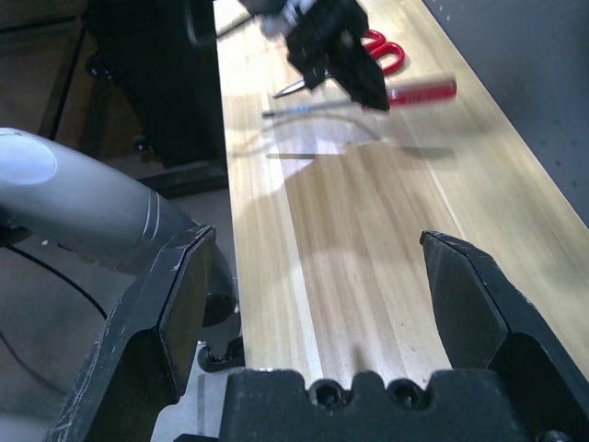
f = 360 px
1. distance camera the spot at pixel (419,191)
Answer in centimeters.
32.4 centimeters
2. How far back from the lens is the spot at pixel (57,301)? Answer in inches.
40.7 inches
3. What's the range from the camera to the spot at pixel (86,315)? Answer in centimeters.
100.1 centimeters
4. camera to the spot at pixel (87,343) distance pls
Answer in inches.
37.6 inches
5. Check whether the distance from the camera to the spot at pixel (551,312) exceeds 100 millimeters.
yes
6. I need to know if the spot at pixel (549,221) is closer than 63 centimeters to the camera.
yes
